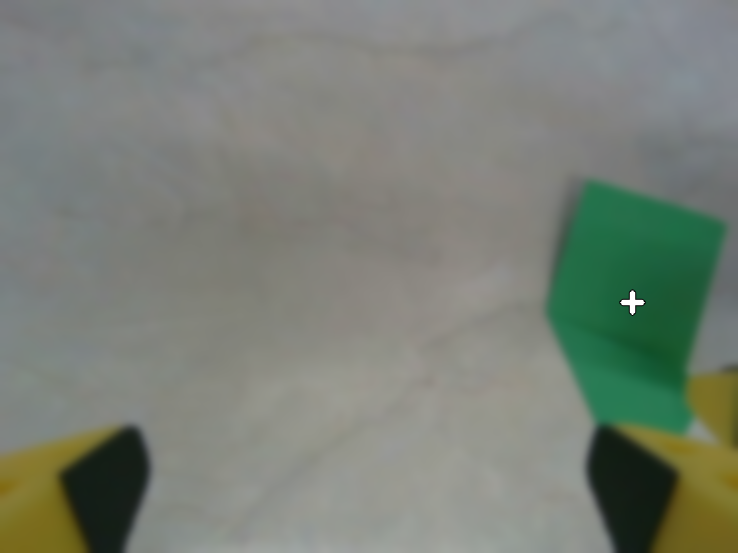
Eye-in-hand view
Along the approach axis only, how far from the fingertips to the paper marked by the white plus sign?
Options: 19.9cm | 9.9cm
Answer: 19.9cm
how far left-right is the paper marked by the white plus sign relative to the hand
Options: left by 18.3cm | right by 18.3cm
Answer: right by 18.3cm
